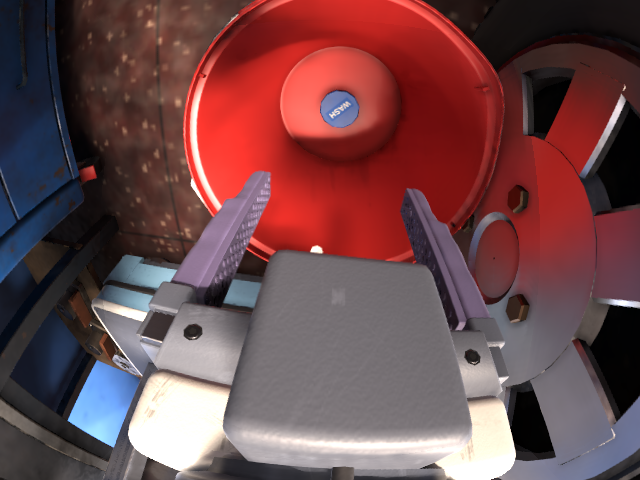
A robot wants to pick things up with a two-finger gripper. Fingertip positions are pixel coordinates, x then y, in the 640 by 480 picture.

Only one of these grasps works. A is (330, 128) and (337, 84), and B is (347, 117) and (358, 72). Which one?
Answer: A

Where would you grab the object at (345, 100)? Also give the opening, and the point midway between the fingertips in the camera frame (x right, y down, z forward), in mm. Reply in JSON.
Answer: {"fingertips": [[317, 108], [362, 113]], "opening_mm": 75, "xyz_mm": [32, -213, 428]}

